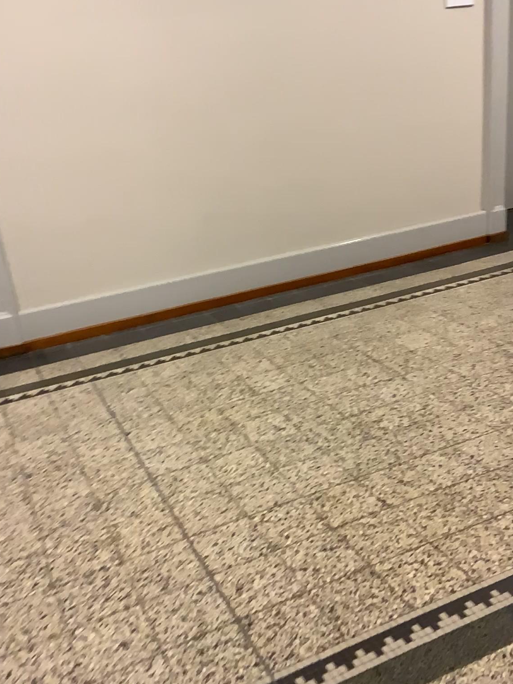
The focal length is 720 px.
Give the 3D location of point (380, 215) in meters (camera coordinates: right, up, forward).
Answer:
(0.82, 0.83, 4.70)

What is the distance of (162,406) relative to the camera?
3.08 meters

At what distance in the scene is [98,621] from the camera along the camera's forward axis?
6.25 ft

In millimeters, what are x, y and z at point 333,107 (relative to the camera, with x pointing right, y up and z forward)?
(468, 1417, 4333)

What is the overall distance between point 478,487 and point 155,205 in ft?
8.23

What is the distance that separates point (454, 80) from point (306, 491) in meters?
3.33

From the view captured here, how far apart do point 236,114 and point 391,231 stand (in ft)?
4.39

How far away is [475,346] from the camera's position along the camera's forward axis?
336cm

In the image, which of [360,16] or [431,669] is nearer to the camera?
[431,669]

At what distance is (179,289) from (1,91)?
1.40 meters

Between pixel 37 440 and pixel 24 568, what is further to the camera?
pixel 37 440

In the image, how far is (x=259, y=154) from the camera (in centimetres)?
422

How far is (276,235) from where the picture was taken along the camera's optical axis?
444 centimetres

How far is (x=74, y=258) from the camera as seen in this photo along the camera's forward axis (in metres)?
3.96

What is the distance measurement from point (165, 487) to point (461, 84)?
11.5ft

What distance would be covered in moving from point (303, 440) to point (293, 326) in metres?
1.24

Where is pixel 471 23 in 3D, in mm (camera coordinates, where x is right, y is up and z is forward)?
(1369, 2025, 4549)

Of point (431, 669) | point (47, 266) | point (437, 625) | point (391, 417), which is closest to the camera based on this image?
point (431, 669)

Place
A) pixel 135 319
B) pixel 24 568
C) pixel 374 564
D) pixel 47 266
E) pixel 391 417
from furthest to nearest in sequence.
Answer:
pixel 135 319 > pixel 47 266 > pixel 391 417 > pixel 24 568 > pixel 374 564

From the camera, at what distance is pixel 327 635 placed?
1.77 m

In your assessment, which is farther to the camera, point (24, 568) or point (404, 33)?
point (404, 33)

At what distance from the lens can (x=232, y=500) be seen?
7.78 ft

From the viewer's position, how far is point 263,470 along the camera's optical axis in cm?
253
